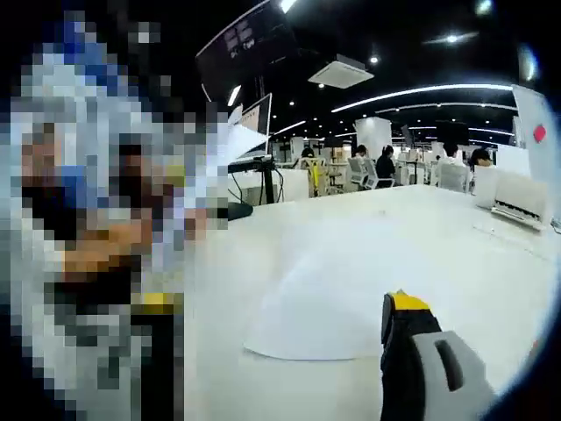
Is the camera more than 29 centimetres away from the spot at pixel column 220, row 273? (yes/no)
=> No.
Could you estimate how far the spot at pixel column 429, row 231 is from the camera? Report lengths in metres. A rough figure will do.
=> About 0.26 metres.
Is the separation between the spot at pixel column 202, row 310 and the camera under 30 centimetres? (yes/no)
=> Yes.
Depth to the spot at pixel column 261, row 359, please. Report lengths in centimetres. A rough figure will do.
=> About 10 centimetres.
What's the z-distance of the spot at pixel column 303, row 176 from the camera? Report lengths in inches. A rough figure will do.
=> About 80 inches.
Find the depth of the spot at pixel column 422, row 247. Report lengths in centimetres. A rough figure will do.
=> About 21 centimetres.
